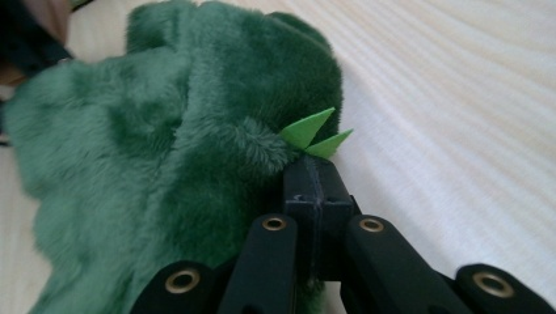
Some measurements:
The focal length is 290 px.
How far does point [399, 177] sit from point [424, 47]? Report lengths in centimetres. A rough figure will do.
8 centimetres.

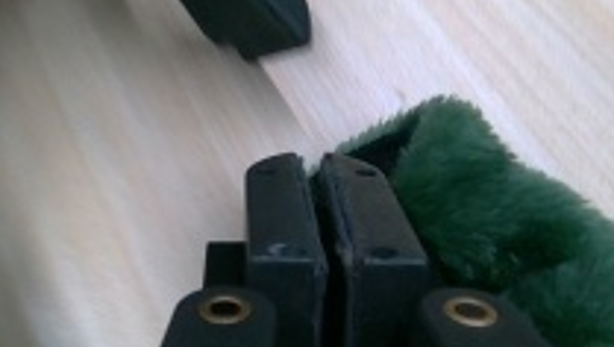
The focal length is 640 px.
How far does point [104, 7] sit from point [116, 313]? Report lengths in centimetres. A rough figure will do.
7 centimetres.

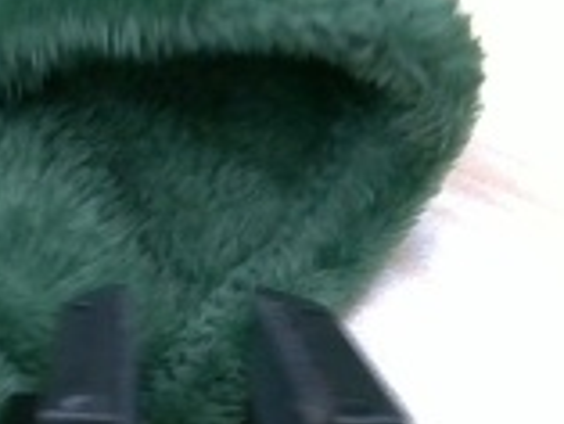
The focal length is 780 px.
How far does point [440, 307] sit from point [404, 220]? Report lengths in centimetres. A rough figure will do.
3 centimetres.

